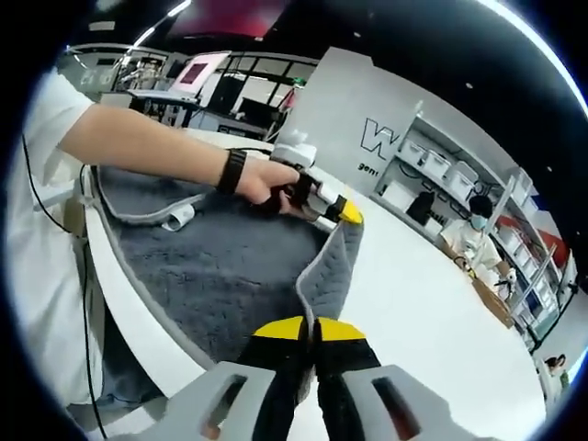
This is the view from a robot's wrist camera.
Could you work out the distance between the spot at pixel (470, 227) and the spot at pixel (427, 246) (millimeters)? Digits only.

792

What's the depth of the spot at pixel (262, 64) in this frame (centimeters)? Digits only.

312.6

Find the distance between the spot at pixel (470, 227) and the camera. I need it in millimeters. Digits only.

1150

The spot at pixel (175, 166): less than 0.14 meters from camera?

No.

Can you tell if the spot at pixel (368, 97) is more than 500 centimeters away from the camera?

No.

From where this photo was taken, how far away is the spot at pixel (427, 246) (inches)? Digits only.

33.2

